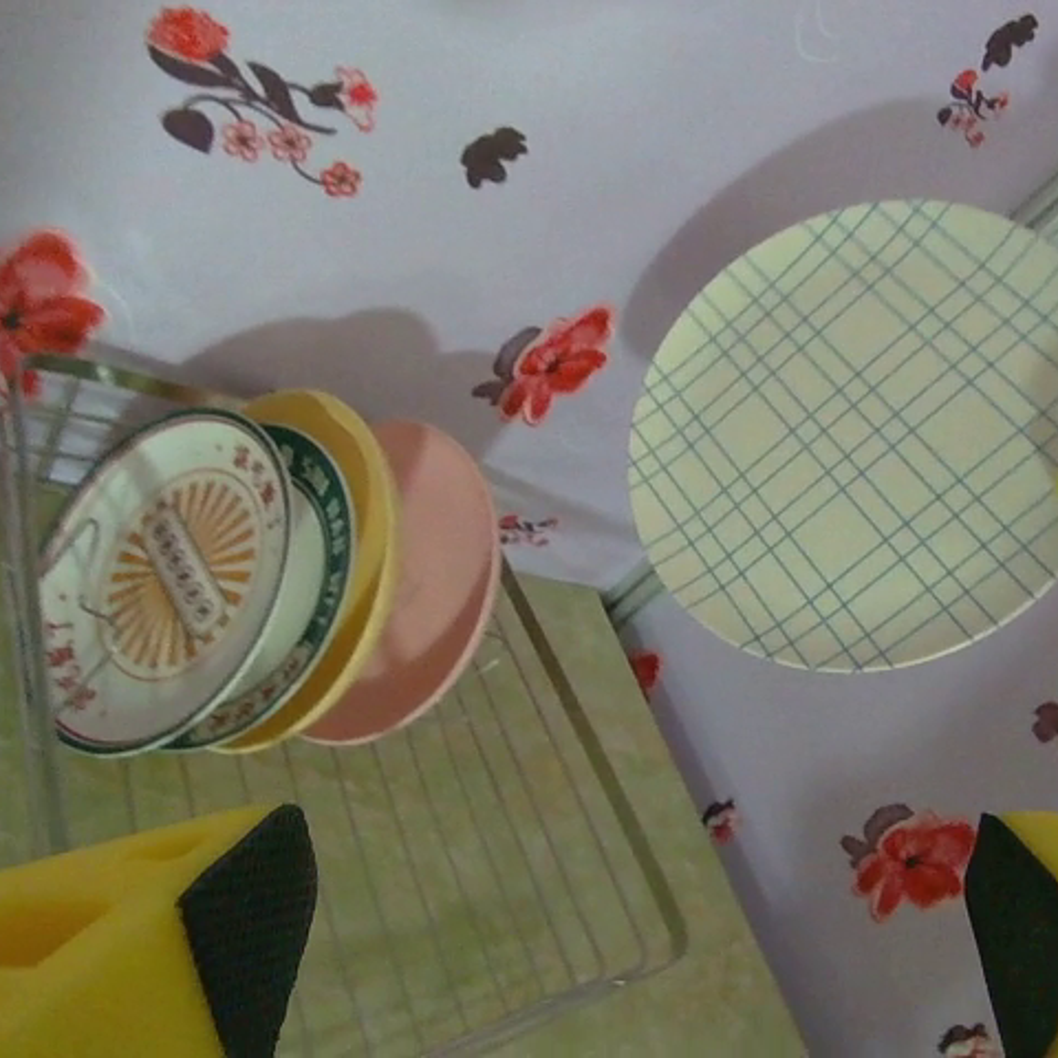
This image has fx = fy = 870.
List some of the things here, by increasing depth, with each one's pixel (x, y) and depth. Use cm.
1. white patterned plate: [162, 580]; 44.2 cm
2. green-rimmed plate: [325, 527]; 45.1 cm
3. yellow plate: [331, 424]; 46.4 cm
4. pink plate: [450, 574]; 50.5 cm

